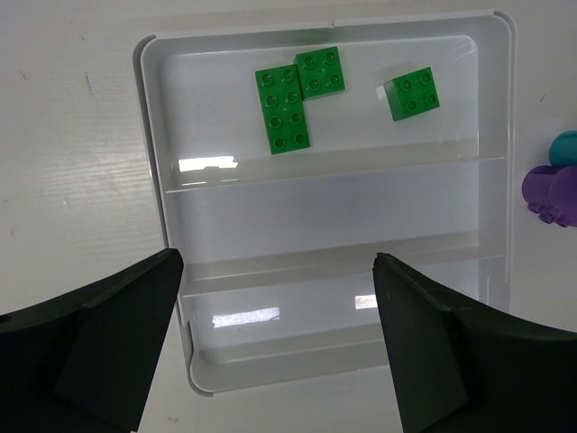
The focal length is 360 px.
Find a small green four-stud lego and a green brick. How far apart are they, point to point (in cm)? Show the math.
Small green four-stud lego: pixel (319, 68), depth ≈ 26.2 cm
Green brick: pixel (411, 92), depth ≈ 27.1 cm
Gap in the image plane ≈ 7.3 cm
Depth gap = 27.1 - 26.2 = 0.9 cm
Total distance = sqrt(gap in the image plane^2 + depth gap^2) = sqrt(7.3^2 + 0.9^2) = 7.4 cm
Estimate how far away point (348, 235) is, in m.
0.30
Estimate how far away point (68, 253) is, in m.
0.29
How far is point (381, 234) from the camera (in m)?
0.31
